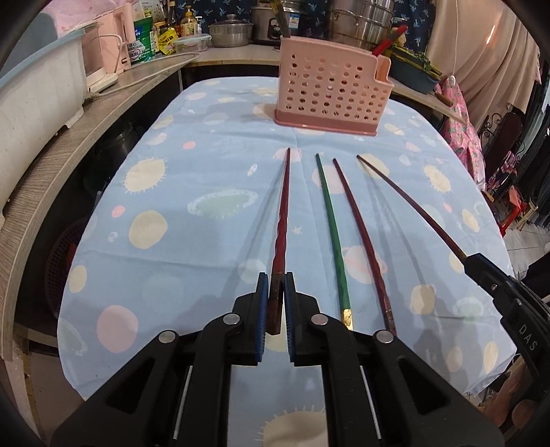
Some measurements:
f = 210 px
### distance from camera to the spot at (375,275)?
The spot at (375,275) sits about 18.3 centimetres away.

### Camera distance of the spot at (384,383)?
Roughly 4.5 centimetres.

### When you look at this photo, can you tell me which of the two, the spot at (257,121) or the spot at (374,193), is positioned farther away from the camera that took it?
It's the spot at (257,121).

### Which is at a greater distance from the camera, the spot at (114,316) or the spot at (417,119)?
The spot at (417,119) sits farther back.

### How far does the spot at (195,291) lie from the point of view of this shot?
16.4 centimetres from the camera.

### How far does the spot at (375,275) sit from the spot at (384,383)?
Around 15.0 centimetres.

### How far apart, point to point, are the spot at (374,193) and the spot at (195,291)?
I get 23.1 centimetres.

